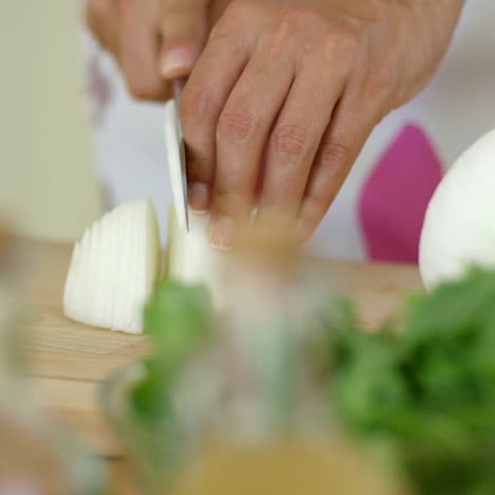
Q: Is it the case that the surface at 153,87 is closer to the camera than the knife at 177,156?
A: no
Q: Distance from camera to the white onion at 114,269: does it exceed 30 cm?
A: yes
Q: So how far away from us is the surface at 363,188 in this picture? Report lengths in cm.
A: 91.0 cm
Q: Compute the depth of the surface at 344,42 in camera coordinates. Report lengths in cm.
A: 68.1 cm
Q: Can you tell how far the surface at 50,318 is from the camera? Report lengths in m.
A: 0.662 m
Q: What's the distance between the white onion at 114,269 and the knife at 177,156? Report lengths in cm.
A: 6.3 cm
